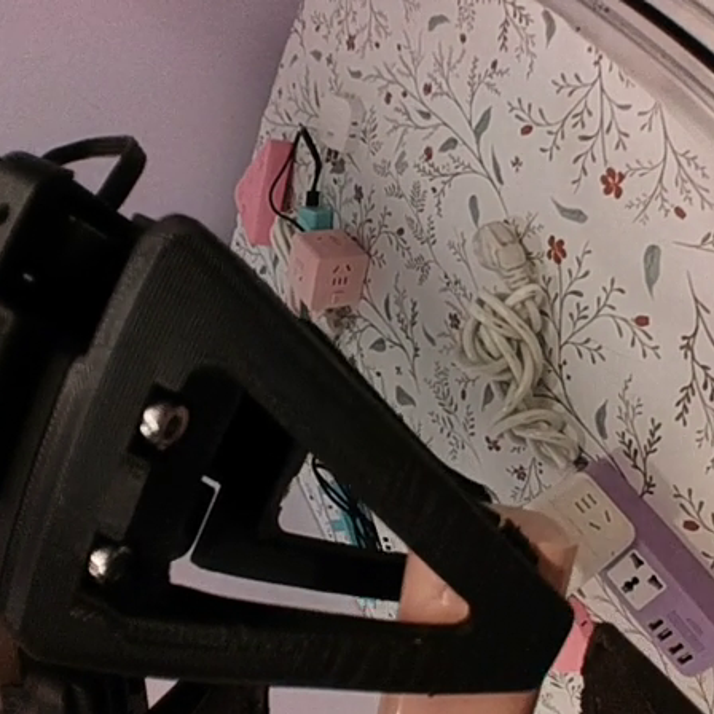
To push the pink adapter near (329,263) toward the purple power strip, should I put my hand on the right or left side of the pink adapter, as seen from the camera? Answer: Left
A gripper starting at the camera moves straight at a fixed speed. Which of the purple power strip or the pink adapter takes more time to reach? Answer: The pink adapter
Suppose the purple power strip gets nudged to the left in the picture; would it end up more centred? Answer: Yes
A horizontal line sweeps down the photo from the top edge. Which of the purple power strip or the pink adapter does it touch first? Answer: The pink adapter
